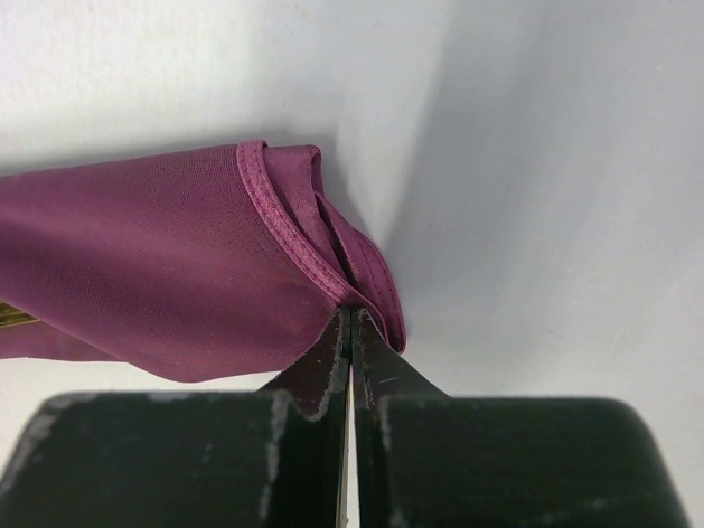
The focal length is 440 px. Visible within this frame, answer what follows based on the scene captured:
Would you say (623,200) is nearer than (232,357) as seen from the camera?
Yes

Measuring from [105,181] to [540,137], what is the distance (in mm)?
137

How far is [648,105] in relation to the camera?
0.338 feet

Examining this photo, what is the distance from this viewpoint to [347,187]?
0.137 metres

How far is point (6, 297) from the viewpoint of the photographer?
163 millimetres

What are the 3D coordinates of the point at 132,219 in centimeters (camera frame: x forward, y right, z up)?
(14.5, -7.3, 1.5)

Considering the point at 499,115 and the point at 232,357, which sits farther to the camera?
the point at 232,357

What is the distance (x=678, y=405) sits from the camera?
0.127m

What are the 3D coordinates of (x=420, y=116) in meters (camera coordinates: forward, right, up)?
(0.122, 0.019, 0.041)

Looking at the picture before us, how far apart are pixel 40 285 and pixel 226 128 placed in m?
0.093

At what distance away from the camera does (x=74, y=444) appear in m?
0.032

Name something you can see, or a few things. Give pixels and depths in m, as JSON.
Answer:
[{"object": "napkin", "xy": [160, 275], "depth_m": 0.156}]

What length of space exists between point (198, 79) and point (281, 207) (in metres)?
0.053

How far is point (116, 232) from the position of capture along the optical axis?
15.0cm

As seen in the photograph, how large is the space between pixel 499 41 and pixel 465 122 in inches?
0.82

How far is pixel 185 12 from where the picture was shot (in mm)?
134

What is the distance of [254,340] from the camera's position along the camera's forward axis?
0.155 m

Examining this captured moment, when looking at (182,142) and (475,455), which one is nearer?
(475,455)
